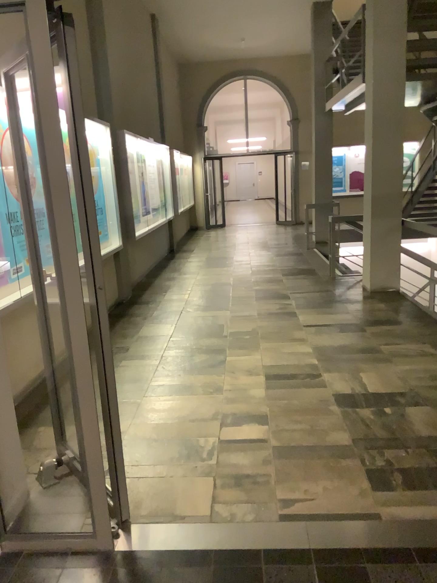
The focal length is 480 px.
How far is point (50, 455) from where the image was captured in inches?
98.8

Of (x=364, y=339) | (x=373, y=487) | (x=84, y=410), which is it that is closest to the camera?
(x=84, y=410)

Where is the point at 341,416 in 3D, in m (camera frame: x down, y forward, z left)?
(0.82, 3.00, -0.77)

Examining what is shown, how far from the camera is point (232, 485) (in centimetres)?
238

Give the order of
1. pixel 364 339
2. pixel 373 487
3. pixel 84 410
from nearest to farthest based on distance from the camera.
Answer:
pixel 84 410 < pixel 373 487 < pixel 364 339

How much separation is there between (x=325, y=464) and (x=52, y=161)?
1.96 m

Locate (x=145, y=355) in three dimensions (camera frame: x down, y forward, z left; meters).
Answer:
(0.62, 4.28, 0.64)

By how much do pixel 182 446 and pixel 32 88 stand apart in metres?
2.01

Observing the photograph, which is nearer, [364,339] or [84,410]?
[84,410]

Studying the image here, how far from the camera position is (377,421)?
9.57 ft

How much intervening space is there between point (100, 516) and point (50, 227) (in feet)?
4.08

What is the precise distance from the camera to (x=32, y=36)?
161cm

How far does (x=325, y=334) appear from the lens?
4.55 meters

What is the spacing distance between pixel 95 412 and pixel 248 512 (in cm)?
84

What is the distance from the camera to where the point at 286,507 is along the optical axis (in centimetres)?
219

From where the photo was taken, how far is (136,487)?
2.41 metres

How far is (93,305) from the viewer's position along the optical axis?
194cm

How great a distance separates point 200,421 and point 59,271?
5.42 ft

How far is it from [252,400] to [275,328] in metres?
1.59

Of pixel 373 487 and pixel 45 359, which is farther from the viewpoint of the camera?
pixel 373 487

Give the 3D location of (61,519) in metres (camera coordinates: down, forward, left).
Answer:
(1.06, 2.18, 0.71)

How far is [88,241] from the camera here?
189 centimetres

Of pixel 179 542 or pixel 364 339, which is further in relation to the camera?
pixel 364 339
